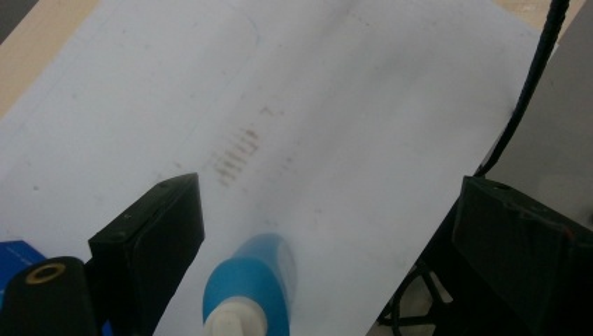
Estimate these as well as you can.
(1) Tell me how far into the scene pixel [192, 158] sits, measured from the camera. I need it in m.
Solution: 0.360
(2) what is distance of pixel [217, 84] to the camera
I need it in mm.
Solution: 370
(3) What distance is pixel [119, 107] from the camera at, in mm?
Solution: 370
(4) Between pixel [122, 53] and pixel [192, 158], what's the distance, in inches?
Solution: 6.4
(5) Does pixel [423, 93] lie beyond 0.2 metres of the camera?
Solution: Yes
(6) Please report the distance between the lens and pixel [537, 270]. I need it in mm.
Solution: 65
